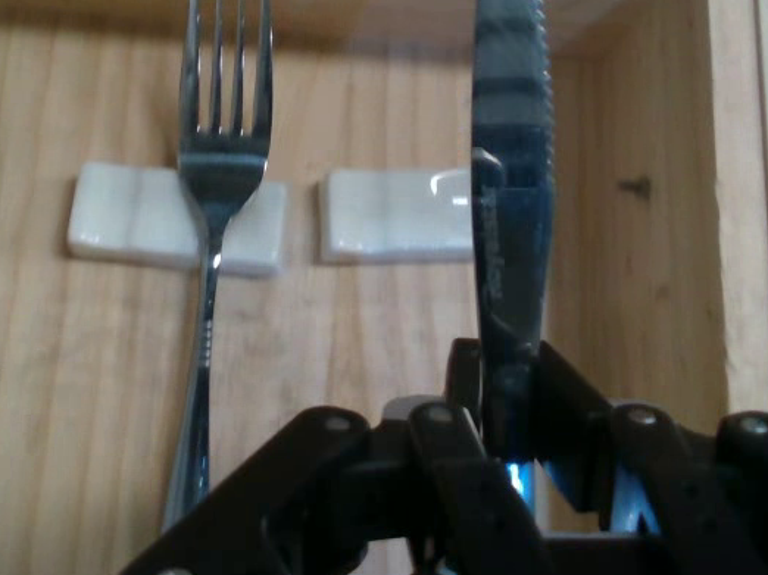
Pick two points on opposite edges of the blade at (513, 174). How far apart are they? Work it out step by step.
True size ≈ 1.4 cm
Opposite edges: (473, 174), (550, 174)
Apparent size = 550 - 473 = 77 px
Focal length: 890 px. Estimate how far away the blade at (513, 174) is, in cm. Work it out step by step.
Distance from the camera = focal length * true size / apparent size = 890 * 1.4 / 77 = 16.2 cm
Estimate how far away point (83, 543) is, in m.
0.299
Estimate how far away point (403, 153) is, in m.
0.345
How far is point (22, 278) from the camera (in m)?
0.318
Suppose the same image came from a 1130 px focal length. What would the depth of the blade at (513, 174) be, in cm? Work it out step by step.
Distance from the camera = focal length * true size / apparent size = 1130 * 1.4 / 77 = 20.5 cm
